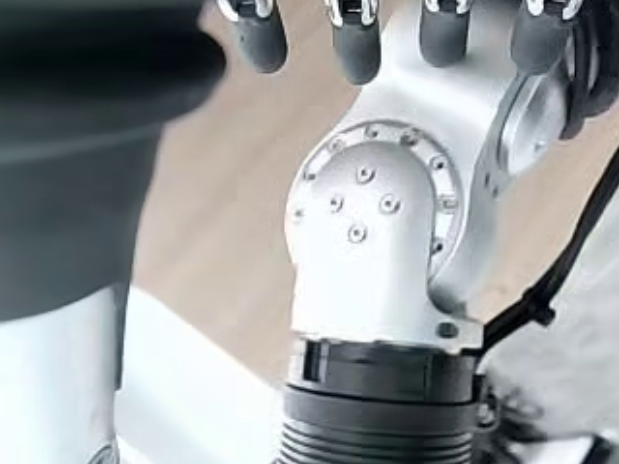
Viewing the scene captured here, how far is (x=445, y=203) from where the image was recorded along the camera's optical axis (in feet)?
0.836

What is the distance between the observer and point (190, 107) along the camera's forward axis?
113 millimetres

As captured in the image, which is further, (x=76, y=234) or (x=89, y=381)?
(x=89, y=381)

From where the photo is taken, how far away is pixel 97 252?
14.3cm

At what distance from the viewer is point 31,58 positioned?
9.4 centimetres

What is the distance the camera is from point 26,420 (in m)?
0.174

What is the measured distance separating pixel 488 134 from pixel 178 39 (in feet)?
0.577

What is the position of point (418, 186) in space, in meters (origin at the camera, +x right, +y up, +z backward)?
(0.048, 0.020, -0.258)

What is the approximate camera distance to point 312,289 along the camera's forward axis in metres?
0.279

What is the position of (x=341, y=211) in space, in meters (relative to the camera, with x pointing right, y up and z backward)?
(0.015, 0.009, -0.269)

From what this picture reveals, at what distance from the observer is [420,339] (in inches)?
10.33

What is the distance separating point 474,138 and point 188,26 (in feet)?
0.562

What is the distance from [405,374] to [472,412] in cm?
3.9

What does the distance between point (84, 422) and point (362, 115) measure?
170 millimetres

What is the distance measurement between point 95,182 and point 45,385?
71 mm

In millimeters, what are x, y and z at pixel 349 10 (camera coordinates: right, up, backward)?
(15, 81, -216)

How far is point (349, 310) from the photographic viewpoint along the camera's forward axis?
0.269 m

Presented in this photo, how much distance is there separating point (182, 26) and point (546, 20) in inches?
5.08

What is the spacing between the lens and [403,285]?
0.262 m

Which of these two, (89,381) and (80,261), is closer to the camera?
(80,261)
